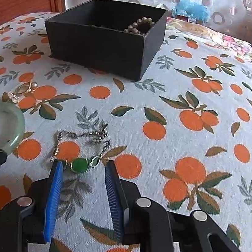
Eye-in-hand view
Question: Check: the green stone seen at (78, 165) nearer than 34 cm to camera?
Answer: Yes

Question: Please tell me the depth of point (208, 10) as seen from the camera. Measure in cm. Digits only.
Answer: 159.6

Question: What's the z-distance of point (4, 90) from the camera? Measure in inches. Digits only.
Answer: 7.4

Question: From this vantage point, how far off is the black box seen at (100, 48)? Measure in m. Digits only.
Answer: 0.195

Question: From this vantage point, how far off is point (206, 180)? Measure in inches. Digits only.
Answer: 5.6

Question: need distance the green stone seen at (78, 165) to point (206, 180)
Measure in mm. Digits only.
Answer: 104

